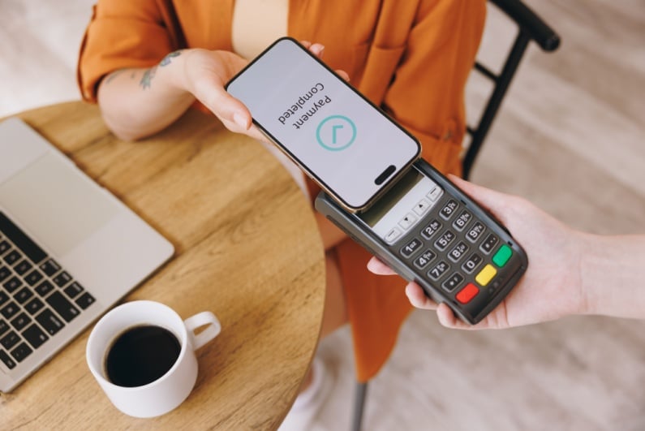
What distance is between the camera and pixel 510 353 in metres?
1.24

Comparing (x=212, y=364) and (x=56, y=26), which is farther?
(x=56, y=26)

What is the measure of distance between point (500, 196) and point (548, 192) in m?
0.88

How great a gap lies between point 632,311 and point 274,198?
1.41ft

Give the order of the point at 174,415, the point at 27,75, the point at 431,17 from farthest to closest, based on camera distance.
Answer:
the point at 27,75
the point at 431,17
the point at 174,415

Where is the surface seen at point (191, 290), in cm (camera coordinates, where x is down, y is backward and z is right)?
(8, -63, -14)

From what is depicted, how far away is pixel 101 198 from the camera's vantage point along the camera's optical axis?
0.68 m

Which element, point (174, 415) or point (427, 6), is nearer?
point (174, 415)

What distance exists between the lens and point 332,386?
120cm

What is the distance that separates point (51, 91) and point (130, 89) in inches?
38.5

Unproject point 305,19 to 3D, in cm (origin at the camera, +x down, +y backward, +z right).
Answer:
(-24, -72, -2)

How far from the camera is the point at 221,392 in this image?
0.56m

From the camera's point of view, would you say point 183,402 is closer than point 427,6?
Yes

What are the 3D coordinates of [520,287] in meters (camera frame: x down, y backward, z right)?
(0.08, -0.65, 0.22)

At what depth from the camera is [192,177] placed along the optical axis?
711mm

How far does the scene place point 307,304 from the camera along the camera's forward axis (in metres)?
0.62

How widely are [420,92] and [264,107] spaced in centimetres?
28

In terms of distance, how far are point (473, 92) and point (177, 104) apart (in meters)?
1.10

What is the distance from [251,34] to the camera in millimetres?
751

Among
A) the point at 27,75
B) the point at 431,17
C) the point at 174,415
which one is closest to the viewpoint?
the point at 174,415

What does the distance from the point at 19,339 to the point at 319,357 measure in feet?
2.41

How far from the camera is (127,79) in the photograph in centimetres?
74

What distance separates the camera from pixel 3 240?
63cm
